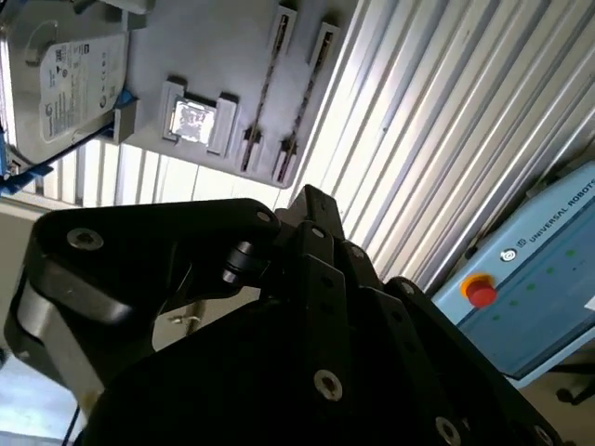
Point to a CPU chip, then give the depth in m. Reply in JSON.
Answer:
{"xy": [192, 120], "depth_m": 0.330}

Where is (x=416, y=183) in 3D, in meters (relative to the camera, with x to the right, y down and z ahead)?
(0.125, -0.040, 0.384)

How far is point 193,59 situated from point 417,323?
0.29m

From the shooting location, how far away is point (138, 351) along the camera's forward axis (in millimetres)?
70

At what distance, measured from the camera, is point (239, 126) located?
343 millimetres

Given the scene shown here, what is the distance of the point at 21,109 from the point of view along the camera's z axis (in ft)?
0.66

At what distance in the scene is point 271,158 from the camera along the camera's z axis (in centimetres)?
35.9

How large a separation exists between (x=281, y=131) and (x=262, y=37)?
3.21 inches

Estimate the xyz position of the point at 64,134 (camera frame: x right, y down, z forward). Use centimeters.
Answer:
(-15.9, -6.0, 24.9)

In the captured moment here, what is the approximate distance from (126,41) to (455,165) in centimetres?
32.3

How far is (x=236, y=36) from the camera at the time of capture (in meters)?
0.30

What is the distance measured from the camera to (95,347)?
2.60 inches

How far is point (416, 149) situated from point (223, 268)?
0.31m

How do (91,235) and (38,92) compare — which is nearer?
(91,235)

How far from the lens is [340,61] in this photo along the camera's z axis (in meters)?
0.32

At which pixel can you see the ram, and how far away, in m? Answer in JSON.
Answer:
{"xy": [267, 83], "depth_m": 0.323}

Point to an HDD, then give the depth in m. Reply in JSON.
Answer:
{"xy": [70, 78], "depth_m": 0.236}

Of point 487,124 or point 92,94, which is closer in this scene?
point 92,94

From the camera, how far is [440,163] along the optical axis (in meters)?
0.37

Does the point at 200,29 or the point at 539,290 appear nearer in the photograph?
the point at 200,29
